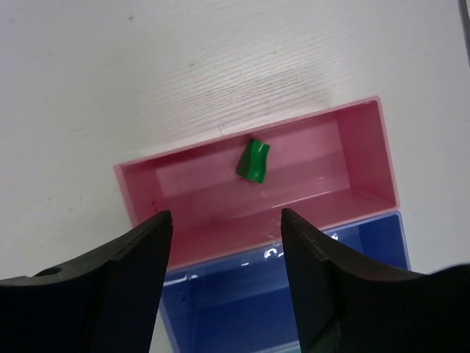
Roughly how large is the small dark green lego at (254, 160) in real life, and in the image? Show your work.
Real span ≈ 3.2 cm
Opposite edges: (248, 179), (261, 142)
Apparent span = √((261 − 248)² + (179 − 142)²) = 39 px
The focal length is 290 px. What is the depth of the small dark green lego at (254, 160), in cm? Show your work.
Depth = focal length × real span / apparent span = 290 × 3.2 / 39 = 23.8 cm
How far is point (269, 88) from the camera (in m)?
0.24
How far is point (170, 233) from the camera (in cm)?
14.6
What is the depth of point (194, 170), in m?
0.25
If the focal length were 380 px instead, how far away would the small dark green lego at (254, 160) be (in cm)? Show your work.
Depth = focal length × real span / apparent span = 380 × 3.2 / 39 = 31.2 cm
